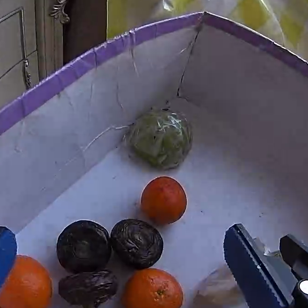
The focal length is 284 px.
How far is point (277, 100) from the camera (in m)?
0.265
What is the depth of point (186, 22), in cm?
24.2
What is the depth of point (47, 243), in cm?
21.6
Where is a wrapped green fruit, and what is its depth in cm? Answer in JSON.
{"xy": [159, 138], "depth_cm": 25.6}
